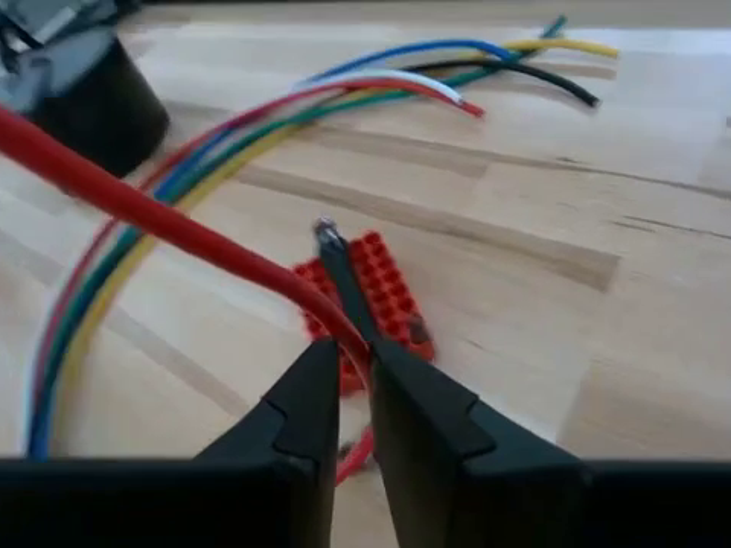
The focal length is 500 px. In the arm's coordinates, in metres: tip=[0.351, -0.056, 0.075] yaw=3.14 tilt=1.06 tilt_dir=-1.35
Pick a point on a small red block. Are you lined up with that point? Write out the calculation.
Small red block: at (375, 297)
Where the gripper would land if lowered straight down: (434, 465)
Offset right in the picture ≈ -0.012 m
Offset up in the picture ≈ 0.066 m
Picture right, in the arm's axes = (cos(yaw), sin(yaw)) = (cos(3.14), sin(3.14)) = (-1.000, 0.002)
Picture up, in the arm's axes = (-sin(yaw), cos(yaw)) = (-0.002, -1.000)
Move = offset right * picture right + offset up * picture up = -0.012 * (-1.000, 0.002) + 0.066 * (-0.002, -1.000) = (0.012, -0.066) m
New position = tip + move = (0.351, -0.056) + (0.012, -0.066) = (0.363, -0.122) m
Length of the move = sqrt(0.012^2 + (-0.066)^2) = 0.067 m
Lined up (within 0.02 m)? 0.067 >= 0.02, so no
